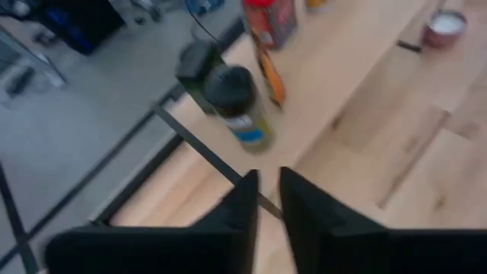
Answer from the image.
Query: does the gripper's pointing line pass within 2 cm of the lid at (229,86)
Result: No.
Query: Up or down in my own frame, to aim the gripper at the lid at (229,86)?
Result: Up.
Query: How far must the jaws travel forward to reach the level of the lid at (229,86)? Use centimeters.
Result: 11.9 cm.
